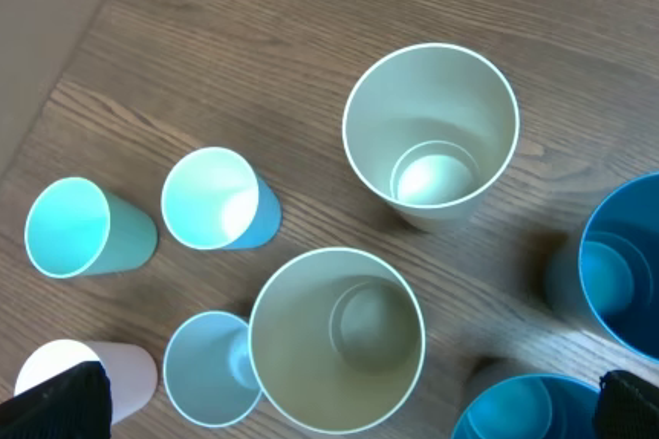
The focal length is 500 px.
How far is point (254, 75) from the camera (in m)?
0.470
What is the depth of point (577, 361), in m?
0.375
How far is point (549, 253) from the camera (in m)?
0.393
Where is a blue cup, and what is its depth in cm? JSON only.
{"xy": [89, 234], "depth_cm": 44.4}
